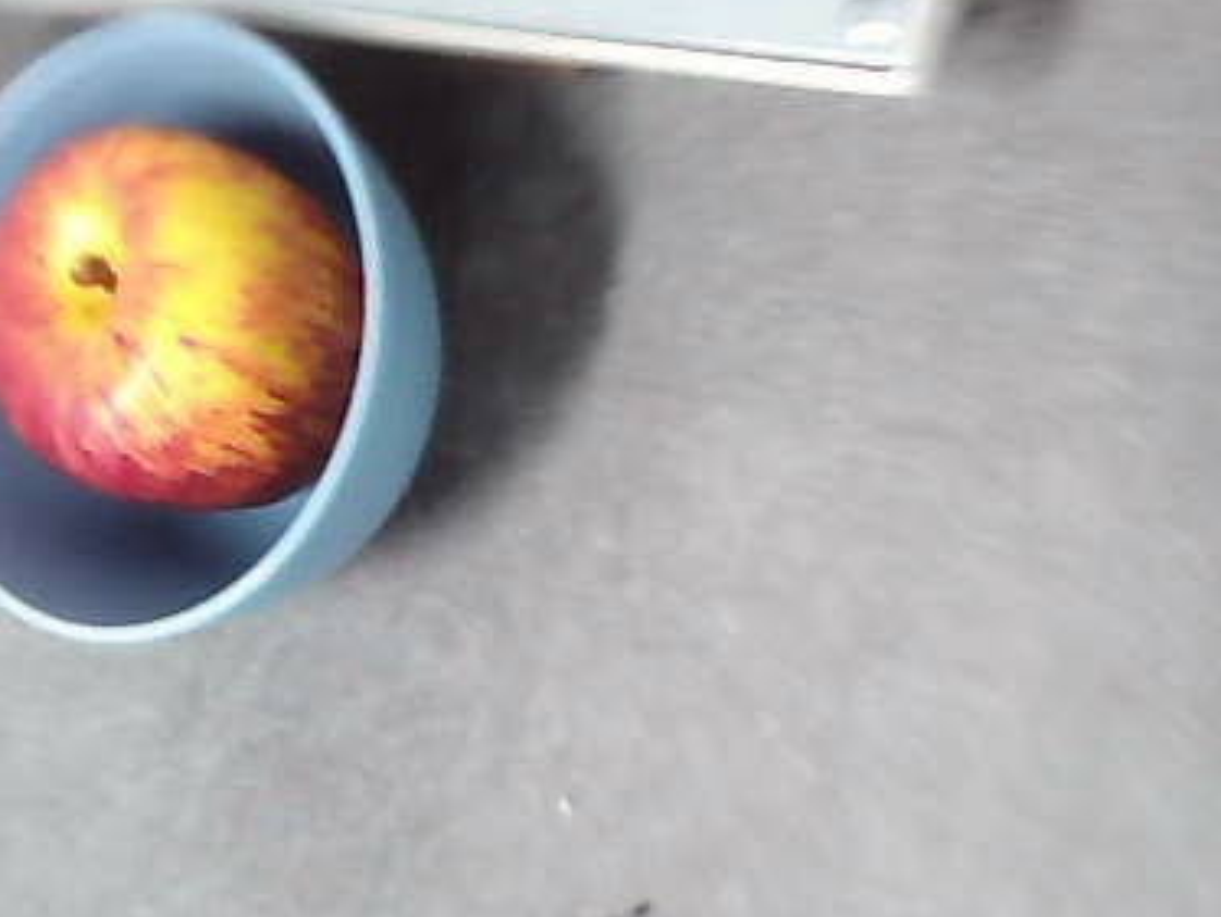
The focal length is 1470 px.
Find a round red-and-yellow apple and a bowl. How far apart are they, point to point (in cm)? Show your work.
Round red-and-yellow apple: pixel (168, 292), depth ≈ 26.9 cm
Bowl: pixel (96, 569), depth ≈ 31.3 cm
Gap in the image plane ≈ 5.5 cm
Depth gap = 31.3 − 26.9 = 4.4 cm
Straight-line distance = √(gap in the image plane² + depth gap²) = √(5.5² + 4.4²) = 7.0 cm
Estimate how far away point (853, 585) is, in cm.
28.0
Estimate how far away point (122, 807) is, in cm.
35.8
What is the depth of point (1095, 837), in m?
0.260
